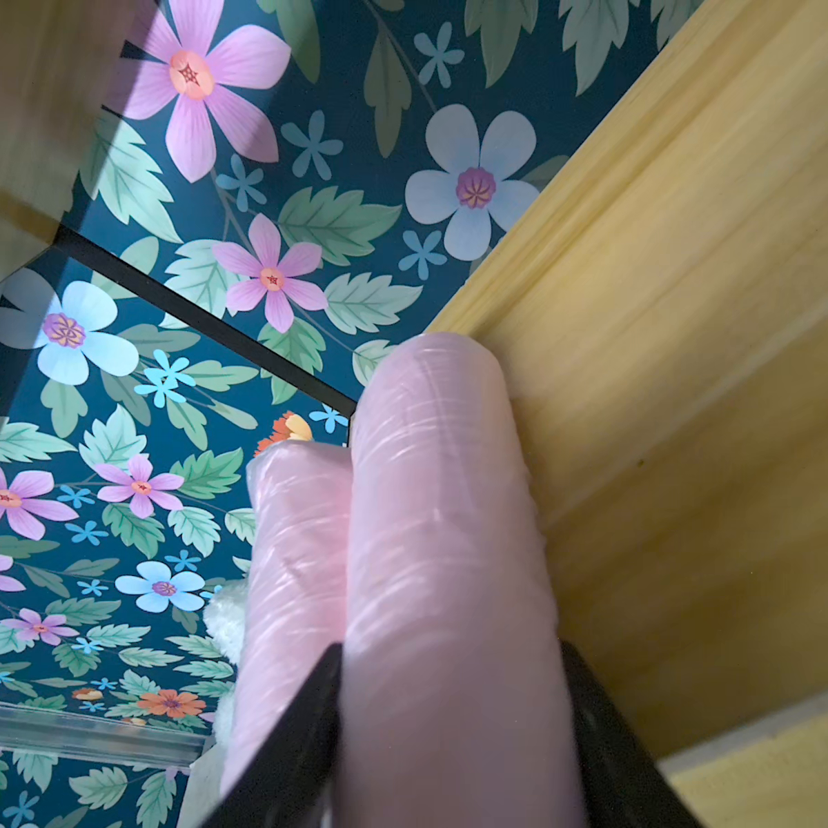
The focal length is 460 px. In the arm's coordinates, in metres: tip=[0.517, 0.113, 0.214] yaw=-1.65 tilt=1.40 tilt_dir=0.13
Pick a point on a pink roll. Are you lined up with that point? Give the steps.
Pink roll: pixel (436, 537)
Where the gripper would land if it went straight down: (462, 671)
Error right in the image: about 0.015 m (measured in the arm's xy plane; from this camera angle, the point appears left of the landing spot)
Error up in the image: about 0.014 m
Image right, in the arm's axes = (cos(yaw), sin(yaw)) = (cos(-1.65), sin(-1.65)) = (-0.079, -0.997)
Image up, in the arm's axes = (-sin(yaw), cos(yaw)) = (0.997, -0.079)
Move = error right * image right + error up * image up = 0.015 * (-0.079, -0.997) + 0.014 * (0.997, -0.079) = (0.013, -0.016) m
Target = tip + move = (0.517, 0.113) + (0.013, -0.016) = (0.530, 0.097) m
Length of the move = sqrt(0.013^2 + (-0.016)^2) = 0.021 m
Lined up (within 0.02 m)? 0.021 >= 0.02, so no
